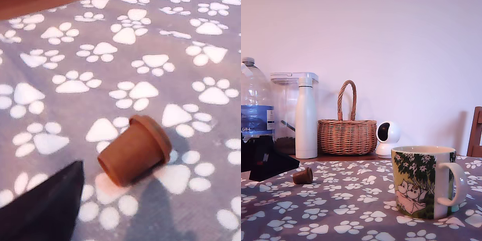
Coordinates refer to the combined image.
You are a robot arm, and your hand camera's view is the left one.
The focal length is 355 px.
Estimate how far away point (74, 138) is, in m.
0.212
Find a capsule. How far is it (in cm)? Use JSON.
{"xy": [134, 151], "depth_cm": 18.1}
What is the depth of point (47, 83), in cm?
25.6
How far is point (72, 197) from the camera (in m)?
0.118
